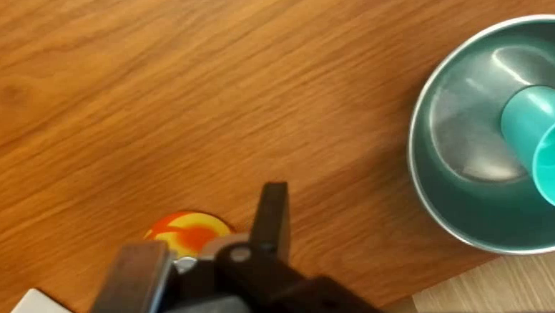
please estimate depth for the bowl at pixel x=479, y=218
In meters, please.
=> 0.284 meters
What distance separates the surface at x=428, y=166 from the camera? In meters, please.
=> 0.282 meters
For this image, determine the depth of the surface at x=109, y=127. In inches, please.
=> 12.5 inches
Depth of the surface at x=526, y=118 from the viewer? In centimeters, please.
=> 25.3 centimeters
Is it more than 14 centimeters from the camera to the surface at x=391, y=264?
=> yes
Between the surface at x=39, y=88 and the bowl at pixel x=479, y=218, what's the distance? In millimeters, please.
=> 259 millimeters
